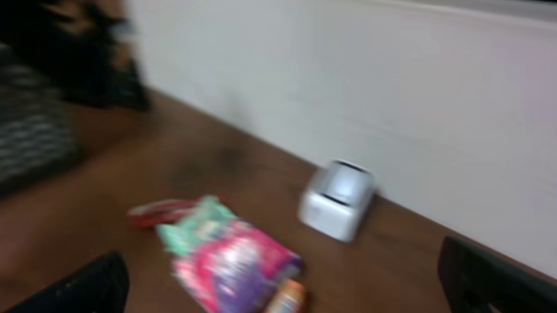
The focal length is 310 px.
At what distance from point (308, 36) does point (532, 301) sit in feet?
1.928

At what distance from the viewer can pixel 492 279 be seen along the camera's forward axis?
72 mm

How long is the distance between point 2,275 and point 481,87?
30.58 inches

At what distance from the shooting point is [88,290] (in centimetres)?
7.6

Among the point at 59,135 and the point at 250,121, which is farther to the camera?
the point at 250,121

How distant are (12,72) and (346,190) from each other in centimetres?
61.8

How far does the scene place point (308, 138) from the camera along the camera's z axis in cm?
70.3

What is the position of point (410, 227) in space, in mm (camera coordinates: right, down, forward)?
(246, 132, 573)

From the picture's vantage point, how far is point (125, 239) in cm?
53.1

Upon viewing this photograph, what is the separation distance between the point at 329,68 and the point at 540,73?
1.029ft

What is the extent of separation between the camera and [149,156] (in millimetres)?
733

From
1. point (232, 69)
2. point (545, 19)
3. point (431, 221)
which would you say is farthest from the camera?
point (232, 69)

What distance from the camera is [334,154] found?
2.219 feet

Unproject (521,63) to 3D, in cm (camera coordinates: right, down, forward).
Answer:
(31.9, -12.3, 40.3)

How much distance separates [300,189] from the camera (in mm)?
652

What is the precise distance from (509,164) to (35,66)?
64.8cm

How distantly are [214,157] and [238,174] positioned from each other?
9.0cm

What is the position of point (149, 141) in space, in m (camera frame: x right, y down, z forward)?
(-0.330, -0.038, 0.783)

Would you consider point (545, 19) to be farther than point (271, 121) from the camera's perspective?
No

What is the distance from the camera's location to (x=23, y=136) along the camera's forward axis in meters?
0.575

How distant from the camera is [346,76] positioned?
1.881 feet

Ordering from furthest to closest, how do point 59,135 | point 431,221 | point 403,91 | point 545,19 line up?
1. point 59,135
2. point 431,221
3. point 403,91
4. point 545,19

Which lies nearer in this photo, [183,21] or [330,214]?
[330,214]
